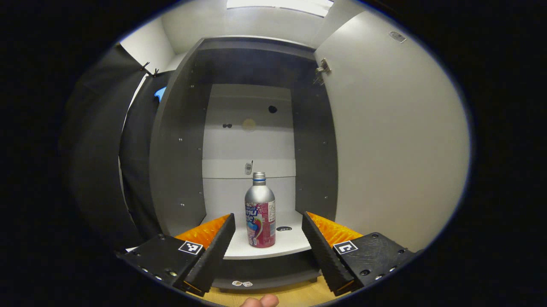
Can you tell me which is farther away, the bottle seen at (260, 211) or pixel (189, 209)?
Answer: Pixel (189, 209).
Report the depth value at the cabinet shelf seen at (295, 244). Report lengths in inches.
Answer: 9.4 in.
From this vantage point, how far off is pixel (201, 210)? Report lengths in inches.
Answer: 13.9 in.
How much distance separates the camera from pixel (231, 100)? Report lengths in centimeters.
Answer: 48.2 cm.
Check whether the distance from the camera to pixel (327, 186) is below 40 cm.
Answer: Yep.
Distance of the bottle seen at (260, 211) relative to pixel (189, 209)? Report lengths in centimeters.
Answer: 18.5 cm.
